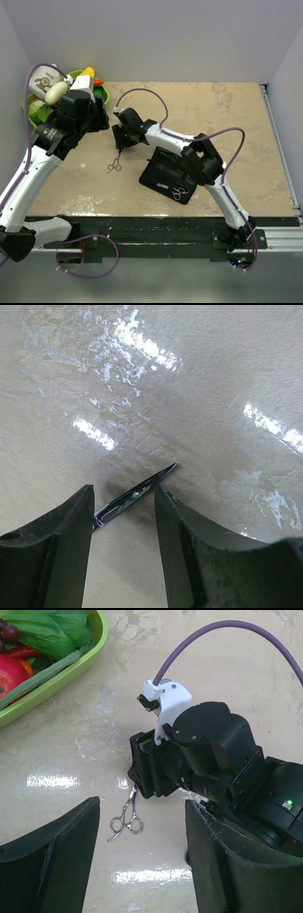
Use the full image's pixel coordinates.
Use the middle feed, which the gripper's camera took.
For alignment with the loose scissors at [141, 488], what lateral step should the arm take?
right by 0.011 meters
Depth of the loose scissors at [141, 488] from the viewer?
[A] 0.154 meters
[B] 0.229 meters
[A] 0.154 meters
